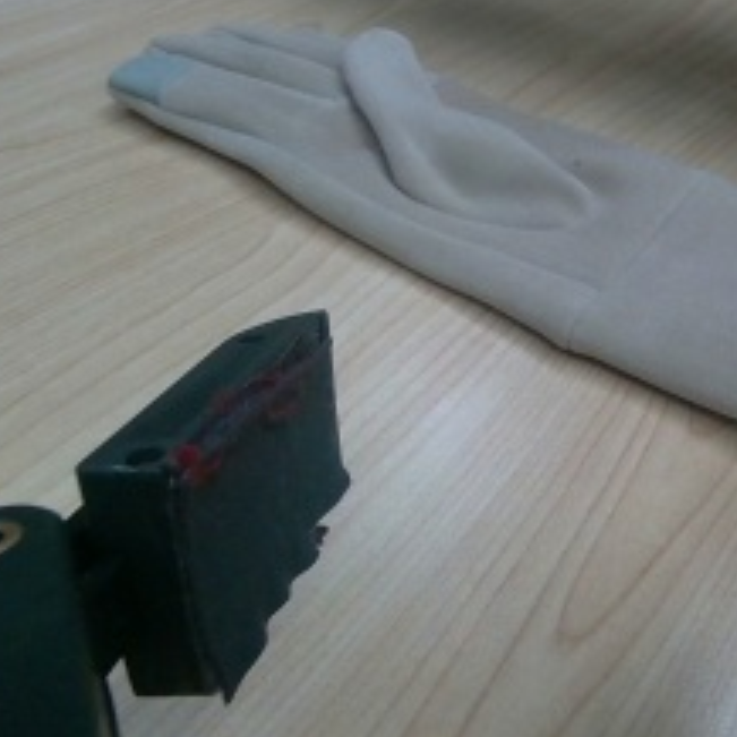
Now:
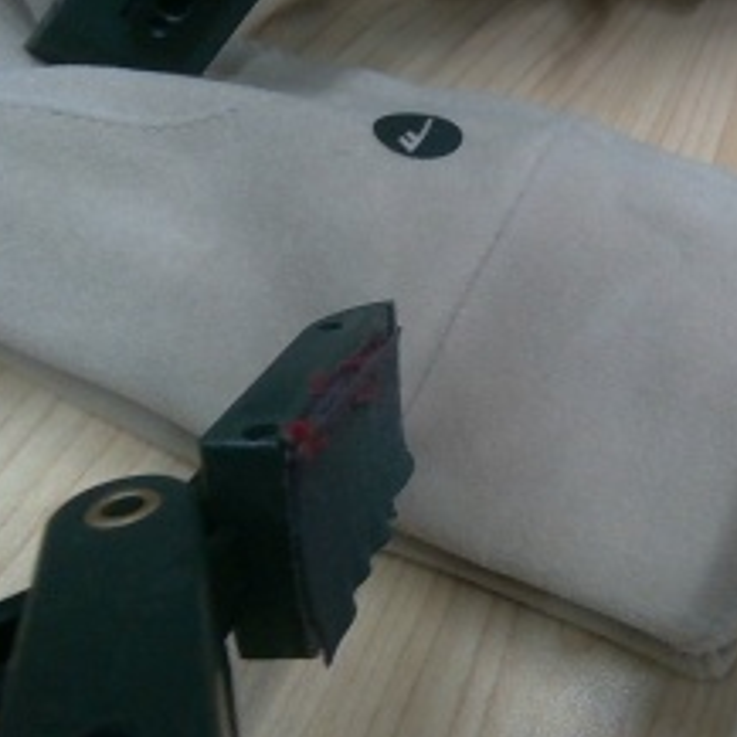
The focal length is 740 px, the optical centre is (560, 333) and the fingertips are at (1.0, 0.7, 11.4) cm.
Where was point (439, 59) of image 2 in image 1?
[622, 127]
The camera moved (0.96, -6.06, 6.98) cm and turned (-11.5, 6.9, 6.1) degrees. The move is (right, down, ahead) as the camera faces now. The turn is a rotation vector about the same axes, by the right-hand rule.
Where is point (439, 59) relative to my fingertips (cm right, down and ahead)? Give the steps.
In image 1: (622, 127)
Lens distortion: small
Without the rotation = (622, 127) rotated by (11.5, -6.9, -6.1) degrees = (502, -46)
Shift in y = -46 - 59 = -105 px
Pixels from centre = -46 - 333 = -379 px
Depth = (focal length * move down - pixels from centre * move ahead) / shift = (740 * (-6.06) - (-379) * 6.98) / (-105) = (-4484.4 - (-2645.42)) / (-105) = -1838.98 / (-105) = 17.5 cm
Right of the camera = (x - centre x) * depth / focal length = (439 - 560) * 17.5 / 740 = -2.9 cm
Down from the camera = (y - centre y) * depth / focal length = (59 - 333) * 17.5 / 740 = -6.5 cm
From the fingertips = (right, down, depth) - fingertips = (-2.9, -6.5, 17.5) - (1.0, 0.7, 11.4) = (-3.9, -7.2, 6.1) cm
Between the fingers? no
